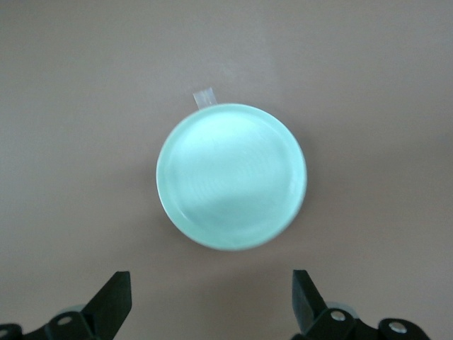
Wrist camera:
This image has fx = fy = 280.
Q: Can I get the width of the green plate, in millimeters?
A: Approximately 189 millimeters.
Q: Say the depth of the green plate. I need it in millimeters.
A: Approximately 348 millimeters.
